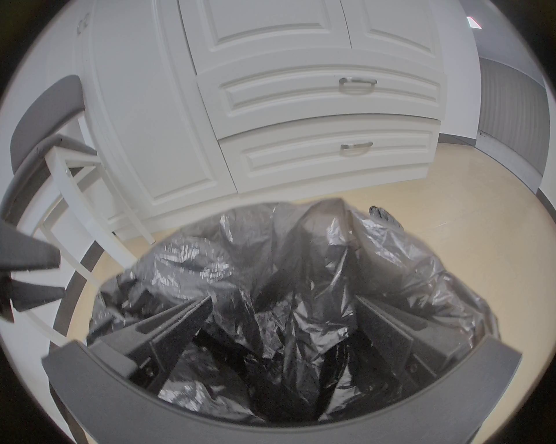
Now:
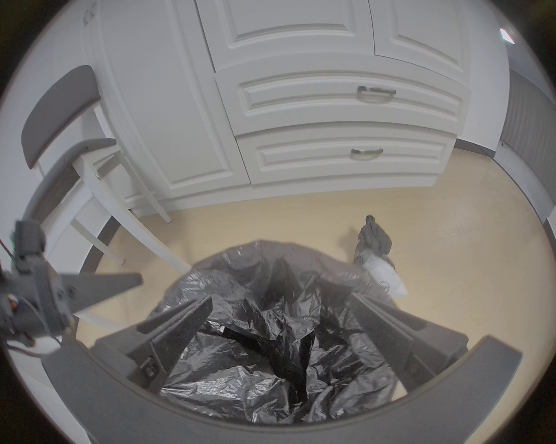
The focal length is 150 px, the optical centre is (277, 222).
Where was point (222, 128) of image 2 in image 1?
[205, 133]
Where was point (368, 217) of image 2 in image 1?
[372, 208]
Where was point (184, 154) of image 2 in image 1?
[166, 165]
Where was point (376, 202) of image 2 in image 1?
[373, 198]
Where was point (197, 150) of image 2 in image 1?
[178, 159]
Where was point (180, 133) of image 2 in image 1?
[161, 141]
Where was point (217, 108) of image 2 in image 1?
[199, 111]
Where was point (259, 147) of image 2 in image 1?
[244, 151]
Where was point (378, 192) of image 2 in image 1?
[373, 189]
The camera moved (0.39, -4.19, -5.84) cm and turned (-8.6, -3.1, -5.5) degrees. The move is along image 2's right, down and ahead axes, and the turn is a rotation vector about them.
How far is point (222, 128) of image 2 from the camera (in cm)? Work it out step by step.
Same point in image 1: (205, 133)
Lens distortion: too large to triangulate
Depth ≈ 37.8 cm
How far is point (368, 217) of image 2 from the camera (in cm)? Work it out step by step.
Same point in image 1: (372, 208)
Lens distortion: too large to triangulate
Depth ≈ 33.9 cm
